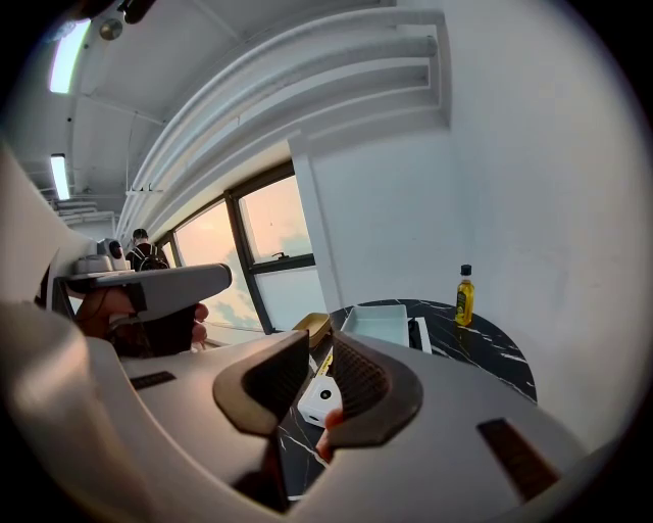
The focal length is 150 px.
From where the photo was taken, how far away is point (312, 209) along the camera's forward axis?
990mm

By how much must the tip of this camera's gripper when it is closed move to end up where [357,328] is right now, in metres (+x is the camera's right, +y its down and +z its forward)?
(0.105, 0.156, 0.323)

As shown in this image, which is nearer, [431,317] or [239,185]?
[431,317]

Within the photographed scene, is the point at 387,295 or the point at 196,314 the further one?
the point at 387,295

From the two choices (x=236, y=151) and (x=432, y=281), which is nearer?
(x=432, y=281)

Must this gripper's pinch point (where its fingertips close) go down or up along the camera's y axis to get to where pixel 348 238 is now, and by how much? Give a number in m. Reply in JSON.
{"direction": "up", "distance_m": 0.181}

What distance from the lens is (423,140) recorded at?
72.0 cm

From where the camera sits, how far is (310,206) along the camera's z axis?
38.94 inches

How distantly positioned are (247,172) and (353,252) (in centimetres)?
120.0

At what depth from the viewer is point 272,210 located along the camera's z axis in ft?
4.718

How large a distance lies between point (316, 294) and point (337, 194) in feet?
3.151

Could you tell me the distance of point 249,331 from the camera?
195.1 centimetres

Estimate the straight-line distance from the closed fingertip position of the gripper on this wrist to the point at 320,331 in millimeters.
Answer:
524

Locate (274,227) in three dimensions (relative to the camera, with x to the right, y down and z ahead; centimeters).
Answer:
(-49.2, -30.5, 147.9)

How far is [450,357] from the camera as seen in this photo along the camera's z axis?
316 millimetres

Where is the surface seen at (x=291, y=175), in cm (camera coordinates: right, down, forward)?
(-29.7, -74.0, 126.9)

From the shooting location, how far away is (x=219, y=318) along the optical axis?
2.150 metres

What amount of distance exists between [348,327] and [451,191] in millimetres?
980

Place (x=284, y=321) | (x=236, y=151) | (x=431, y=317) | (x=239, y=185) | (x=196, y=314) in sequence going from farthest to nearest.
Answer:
(x=284, y=321)
(x=239, y=185)
(x=236, y=151)
(x=431, y=317)
(x=196, y=314)

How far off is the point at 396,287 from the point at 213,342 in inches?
97.83

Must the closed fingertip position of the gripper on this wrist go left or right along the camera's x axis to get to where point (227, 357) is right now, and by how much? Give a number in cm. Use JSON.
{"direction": "left", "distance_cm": 3.9}

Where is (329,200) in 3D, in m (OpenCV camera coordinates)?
(0.029, -0.376, 0.977)

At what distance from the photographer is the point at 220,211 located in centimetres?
163.9

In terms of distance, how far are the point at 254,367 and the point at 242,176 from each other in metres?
1.649

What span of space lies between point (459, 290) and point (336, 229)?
0.763m

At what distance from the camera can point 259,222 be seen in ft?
4.973

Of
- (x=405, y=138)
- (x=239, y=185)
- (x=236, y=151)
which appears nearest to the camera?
(x=405, y=138)
